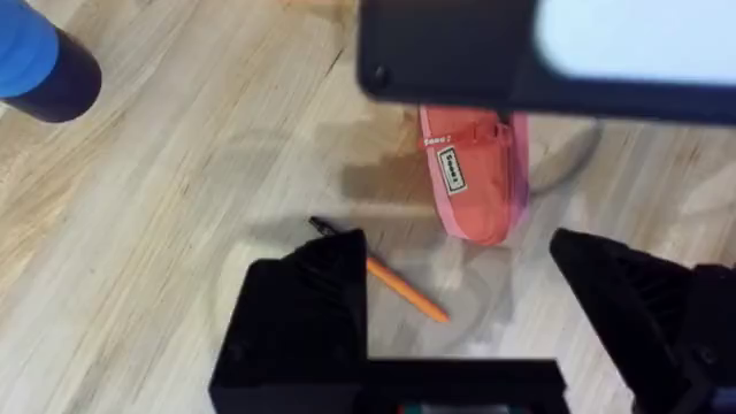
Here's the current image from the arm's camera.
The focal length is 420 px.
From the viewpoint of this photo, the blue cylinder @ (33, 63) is 30.5 centimeters away.
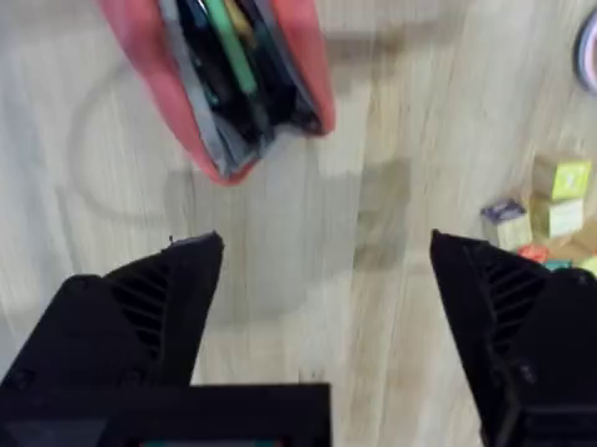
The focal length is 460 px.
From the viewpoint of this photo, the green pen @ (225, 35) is 26.3 centimeters away.
